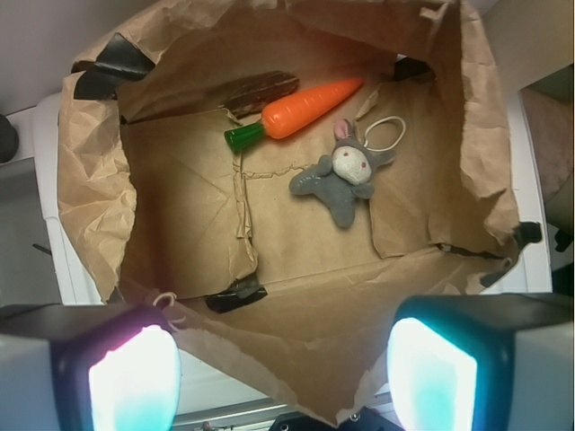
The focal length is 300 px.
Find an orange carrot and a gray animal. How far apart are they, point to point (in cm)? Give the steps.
Orange carrot: at (288, 114), depth ≈ 23.0 cm
Gray animal: at (340, 179), depth ≈ 22.6 cm
Gap across the image ≈ 6.4 cm
Depth gap = 23.0 - 22.6 = 0.4 cm
Total distance = √(gap across the image² + depth gap²) = √(6.4² + 0.4²) = 6.4 cm
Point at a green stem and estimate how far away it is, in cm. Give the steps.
Position in the image: (244, 136)
Edge pixels: (228, 143), (262, 126)
Span in the image = √((262 - 228)² + (143 - 126)²) = 38 px
Real span ≈ 3.0 cm
Depth = focal length × real span / span in the image = 300 × 3.0 / 38 = 23.7 cm
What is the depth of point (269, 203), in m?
0.251
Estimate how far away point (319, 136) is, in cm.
25.4
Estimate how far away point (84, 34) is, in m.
0.193
